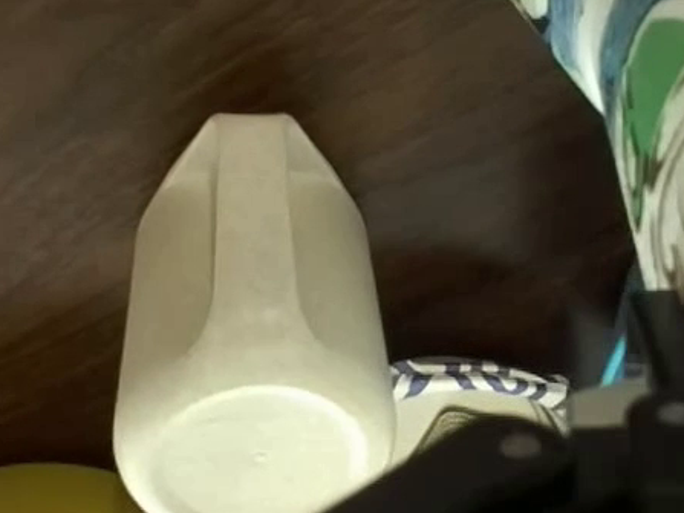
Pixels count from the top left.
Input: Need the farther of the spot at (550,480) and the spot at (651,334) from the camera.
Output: spot at (651,334)
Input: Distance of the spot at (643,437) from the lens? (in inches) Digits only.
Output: 4.7
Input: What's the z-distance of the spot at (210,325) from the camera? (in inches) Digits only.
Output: 12.0
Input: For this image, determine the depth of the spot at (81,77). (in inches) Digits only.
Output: 14.1
